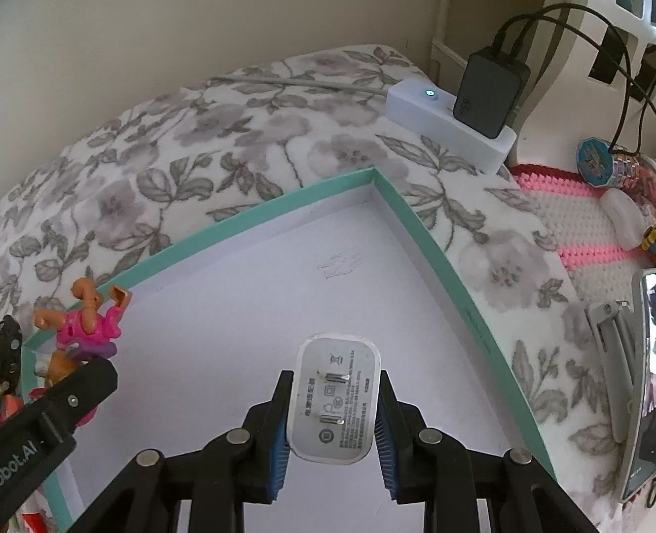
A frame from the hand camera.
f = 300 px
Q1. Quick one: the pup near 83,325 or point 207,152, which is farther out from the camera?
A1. Point 207,152

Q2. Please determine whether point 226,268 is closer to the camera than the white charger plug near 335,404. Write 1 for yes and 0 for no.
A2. 0

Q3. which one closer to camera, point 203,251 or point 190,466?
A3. Point 190,466

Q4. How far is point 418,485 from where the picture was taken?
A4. 5.8 centimeters

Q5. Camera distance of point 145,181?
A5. 21.8 centimeters

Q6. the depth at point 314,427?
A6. 8.3 centimeters

